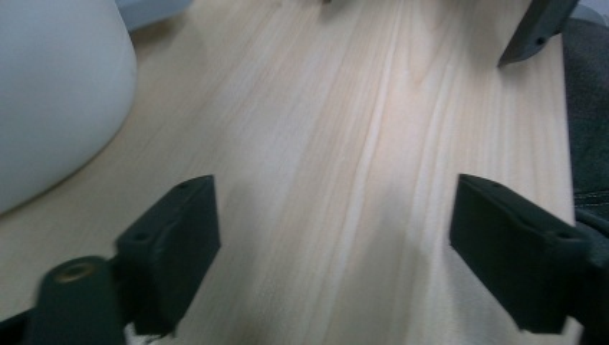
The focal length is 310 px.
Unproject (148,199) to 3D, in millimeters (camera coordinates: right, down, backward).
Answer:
(-56, 9, -111)

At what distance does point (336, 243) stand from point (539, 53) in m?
0.155

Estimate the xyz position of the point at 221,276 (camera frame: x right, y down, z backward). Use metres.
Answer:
(-0.027, 0.034, -0.101)

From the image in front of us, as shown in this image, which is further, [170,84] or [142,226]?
[170,84]

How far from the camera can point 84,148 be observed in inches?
4.18

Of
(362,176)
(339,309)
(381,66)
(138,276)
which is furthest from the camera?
(381,66)

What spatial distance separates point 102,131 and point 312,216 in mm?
81

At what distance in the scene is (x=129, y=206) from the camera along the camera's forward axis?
0.109 meters

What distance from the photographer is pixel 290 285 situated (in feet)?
0.335

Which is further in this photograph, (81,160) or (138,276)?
(81,160)

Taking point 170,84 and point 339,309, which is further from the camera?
point 170,84

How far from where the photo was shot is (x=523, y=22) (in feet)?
0.451

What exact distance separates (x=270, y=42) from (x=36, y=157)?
104 millimetres

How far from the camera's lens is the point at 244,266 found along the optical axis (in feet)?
0.339

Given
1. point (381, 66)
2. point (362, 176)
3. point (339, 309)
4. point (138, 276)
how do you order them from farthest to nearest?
point (381, 66)
point (362, 176)
point (339, 309)
point (138, 276)

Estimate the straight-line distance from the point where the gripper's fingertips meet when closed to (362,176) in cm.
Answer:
1.7

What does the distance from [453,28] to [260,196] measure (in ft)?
0.463

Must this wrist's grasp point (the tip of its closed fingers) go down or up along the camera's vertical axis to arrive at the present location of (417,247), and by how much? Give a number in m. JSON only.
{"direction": "down", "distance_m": 0.020}

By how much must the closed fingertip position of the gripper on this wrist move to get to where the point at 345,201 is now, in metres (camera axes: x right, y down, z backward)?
(0.006, 0.003, -0.004)

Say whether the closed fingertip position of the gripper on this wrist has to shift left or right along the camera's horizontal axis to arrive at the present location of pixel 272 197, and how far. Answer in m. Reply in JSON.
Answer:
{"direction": "left", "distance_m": 0.022}

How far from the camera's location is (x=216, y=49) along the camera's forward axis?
0.477ft

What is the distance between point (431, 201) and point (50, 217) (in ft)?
0.445

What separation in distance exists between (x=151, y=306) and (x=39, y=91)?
6.9 centimetres

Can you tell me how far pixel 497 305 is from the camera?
10.5 cm

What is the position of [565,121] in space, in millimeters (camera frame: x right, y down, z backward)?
(123, -24, -146)

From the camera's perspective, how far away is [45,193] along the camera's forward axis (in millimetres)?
108

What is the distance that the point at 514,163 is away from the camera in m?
0.132
